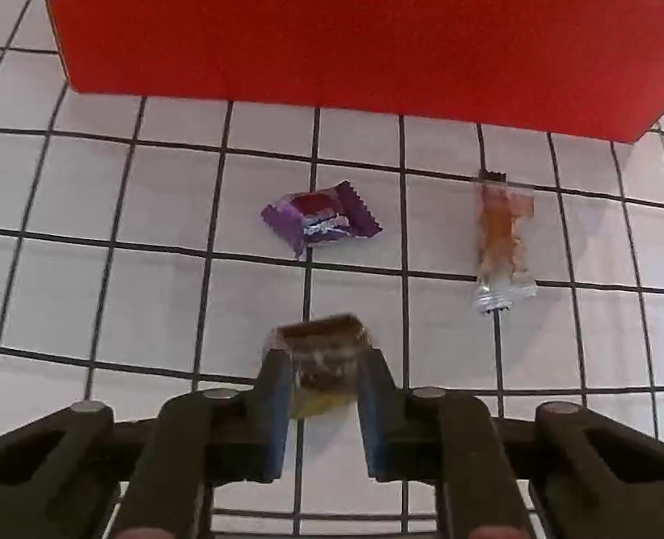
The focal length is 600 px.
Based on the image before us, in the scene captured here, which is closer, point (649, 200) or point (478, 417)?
point (478, 417)

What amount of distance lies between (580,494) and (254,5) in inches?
7.30

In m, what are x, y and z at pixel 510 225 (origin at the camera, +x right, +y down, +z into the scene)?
(0.075, -0.018, 0.247)

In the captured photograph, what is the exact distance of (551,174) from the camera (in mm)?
272

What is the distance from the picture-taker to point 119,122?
9.56 inches

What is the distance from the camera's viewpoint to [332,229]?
23.0 centimetres

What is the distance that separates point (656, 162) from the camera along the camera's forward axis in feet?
0.950

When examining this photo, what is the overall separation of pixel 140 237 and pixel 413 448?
16.4cm

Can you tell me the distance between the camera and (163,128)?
0.805 ft

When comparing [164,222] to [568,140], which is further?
[568,140]

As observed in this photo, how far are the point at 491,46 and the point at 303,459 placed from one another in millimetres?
169

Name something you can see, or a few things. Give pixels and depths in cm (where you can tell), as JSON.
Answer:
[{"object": "red cardboard box", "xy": [378, 22], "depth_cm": 20.6}, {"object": "small brown wrapped snack", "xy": [323, 347]}, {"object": "purple candy", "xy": [322, 217], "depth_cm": 22.7}, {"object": "orange wrapped bar", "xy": [504, 244], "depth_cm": 24.0}]

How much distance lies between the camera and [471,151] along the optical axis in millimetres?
268

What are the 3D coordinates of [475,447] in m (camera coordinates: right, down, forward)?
(0.021, 0.026, 0.084)

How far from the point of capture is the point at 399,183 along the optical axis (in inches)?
10.06

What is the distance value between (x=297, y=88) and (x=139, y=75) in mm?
67

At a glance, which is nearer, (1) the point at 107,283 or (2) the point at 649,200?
(1) the point at 107,283

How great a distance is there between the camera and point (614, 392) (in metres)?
0.236
